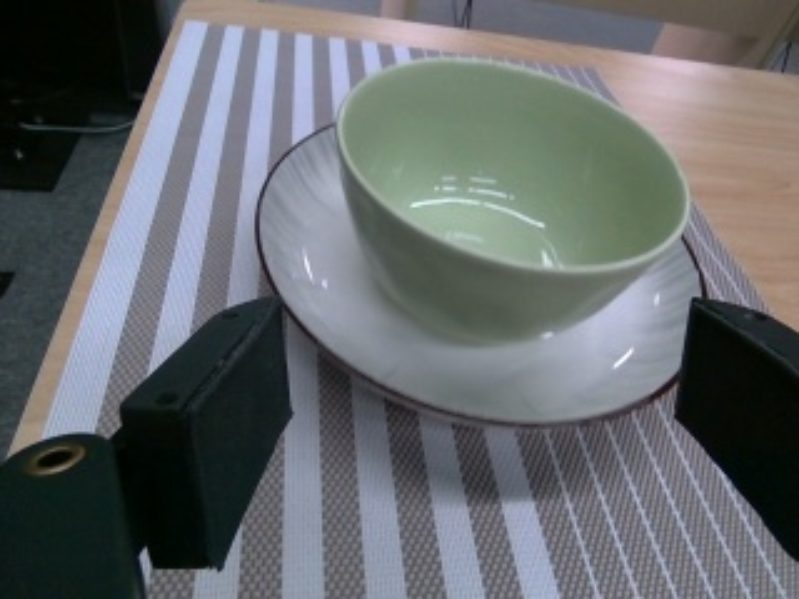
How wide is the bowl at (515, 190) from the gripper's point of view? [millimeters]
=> about 115 millimeters
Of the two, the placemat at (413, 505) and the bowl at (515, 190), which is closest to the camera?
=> the placemat
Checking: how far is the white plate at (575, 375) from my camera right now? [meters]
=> about 0.21 meters
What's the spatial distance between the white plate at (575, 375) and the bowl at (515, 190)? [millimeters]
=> about 93 millimeters
